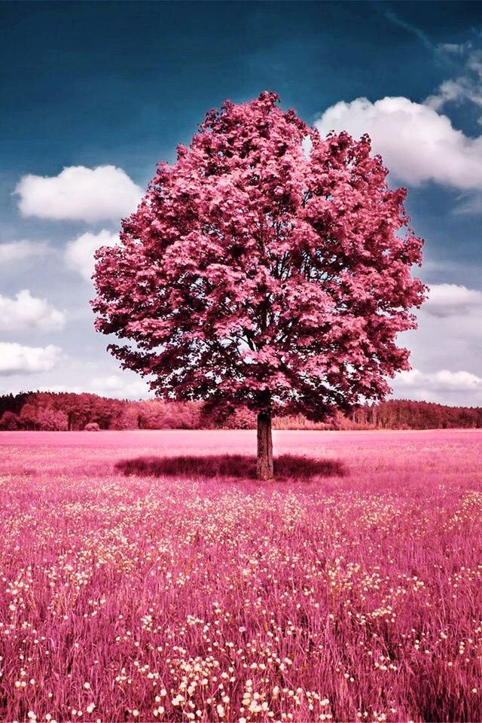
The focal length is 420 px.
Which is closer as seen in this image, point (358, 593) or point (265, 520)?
point (358, 593)

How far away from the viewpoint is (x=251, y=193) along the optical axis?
15.3m

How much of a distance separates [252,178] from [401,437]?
53389mm

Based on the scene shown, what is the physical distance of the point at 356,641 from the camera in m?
4.61

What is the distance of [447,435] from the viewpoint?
62969mm

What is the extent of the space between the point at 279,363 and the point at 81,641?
37.9 feet

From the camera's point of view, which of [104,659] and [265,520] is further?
[265,520]

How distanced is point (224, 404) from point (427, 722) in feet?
44.3

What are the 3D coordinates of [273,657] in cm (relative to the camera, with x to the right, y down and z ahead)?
(31, 288, 409)

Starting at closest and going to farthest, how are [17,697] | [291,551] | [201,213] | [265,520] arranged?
1. [17,697]
2. [291,551]
3. [265,520]
4. [201,213]

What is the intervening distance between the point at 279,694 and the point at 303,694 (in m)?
0.22

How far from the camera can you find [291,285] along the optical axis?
14.9 m

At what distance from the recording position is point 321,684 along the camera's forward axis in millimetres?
3744

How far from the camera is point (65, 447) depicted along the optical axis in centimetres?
4178

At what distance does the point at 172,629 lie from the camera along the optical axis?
464cm

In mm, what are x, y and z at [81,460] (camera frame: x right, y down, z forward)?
(-10866, 6756, 28625)

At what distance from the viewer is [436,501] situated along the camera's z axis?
41.9ft

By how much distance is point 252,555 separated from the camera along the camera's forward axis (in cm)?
730

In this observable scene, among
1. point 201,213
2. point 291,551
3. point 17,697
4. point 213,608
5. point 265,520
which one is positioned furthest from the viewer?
point 201,213

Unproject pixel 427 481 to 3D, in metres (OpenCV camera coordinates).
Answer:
(7.66, 4.94, 17.25)

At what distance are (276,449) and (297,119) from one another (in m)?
26.6

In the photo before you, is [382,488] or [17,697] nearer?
[17,697]

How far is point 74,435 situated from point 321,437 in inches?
1554
